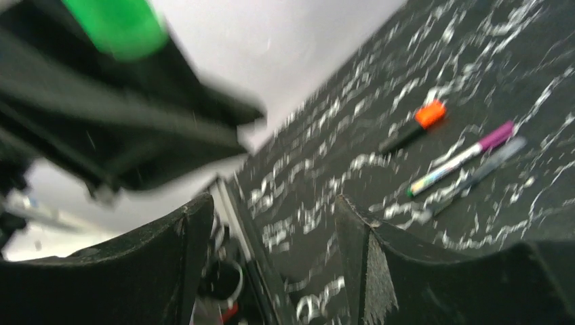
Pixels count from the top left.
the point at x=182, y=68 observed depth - 11.8 centimeters.
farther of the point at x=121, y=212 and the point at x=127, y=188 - The point at x=121, y=212.
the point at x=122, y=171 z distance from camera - 15.3 centimeters.
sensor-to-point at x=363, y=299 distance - 9.5 centimeters.
